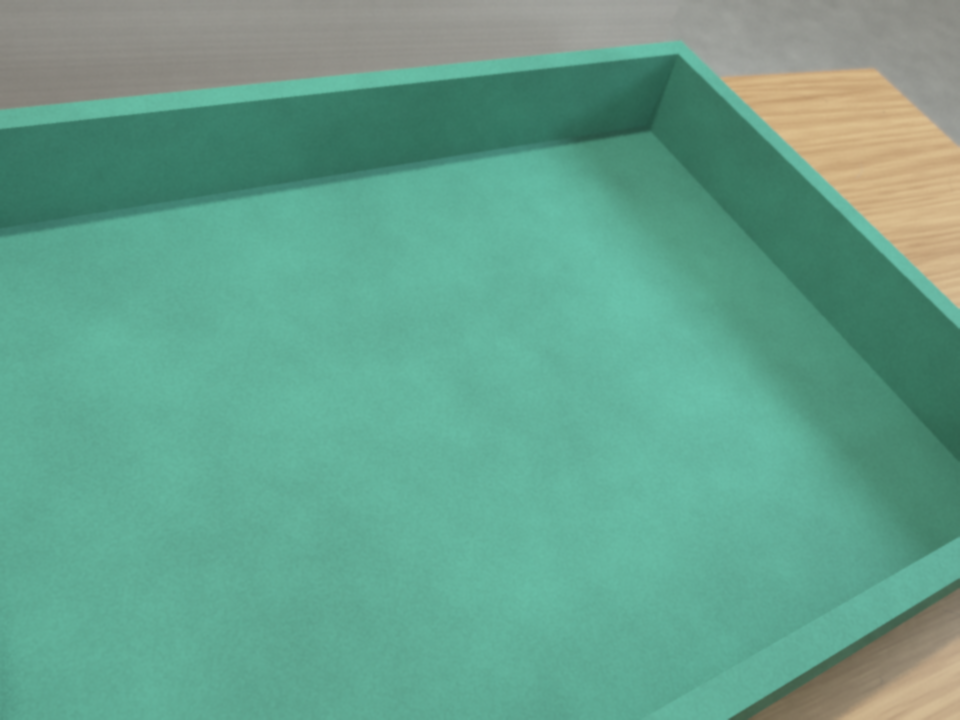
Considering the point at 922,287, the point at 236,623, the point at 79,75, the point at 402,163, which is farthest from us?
the point at 79,75

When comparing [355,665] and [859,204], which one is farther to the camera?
[859,204]

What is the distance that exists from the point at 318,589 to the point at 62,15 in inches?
11.94

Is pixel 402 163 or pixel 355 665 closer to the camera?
pixel 355 665

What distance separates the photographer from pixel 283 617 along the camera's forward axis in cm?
17.6

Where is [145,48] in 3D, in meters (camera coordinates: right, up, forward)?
(-0.146, 0.136, 0.403)

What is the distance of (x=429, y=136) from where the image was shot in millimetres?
271

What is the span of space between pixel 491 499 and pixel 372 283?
6.8 cm

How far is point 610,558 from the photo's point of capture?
0.203 metres

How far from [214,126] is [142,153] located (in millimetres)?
19

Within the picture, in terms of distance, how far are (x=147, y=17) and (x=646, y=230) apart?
0.808 ft

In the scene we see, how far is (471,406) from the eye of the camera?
0.221 metres

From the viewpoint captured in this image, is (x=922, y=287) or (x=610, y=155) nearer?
(x=922, y=287)

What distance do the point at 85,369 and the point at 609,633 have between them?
126 mm

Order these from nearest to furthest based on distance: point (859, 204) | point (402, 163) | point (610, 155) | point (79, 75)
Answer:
point (402, 163) → point (610, 155) → point (859, 204) → point (79, 75)

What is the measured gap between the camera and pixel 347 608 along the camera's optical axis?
181 mm

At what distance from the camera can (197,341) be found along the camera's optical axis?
21.4cm

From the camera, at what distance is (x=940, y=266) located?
31.5cm

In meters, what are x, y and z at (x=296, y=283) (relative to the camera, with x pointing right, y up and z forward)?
(-0.046, 0.019, 0.233)

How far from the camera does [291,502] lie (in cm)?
19.3

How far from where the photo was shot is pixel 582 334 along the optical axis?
0.246 metres

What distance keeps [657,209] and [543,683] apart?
0.162 m

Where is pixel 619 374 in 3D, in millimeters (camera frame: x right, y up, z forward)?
(36, -4, 240)
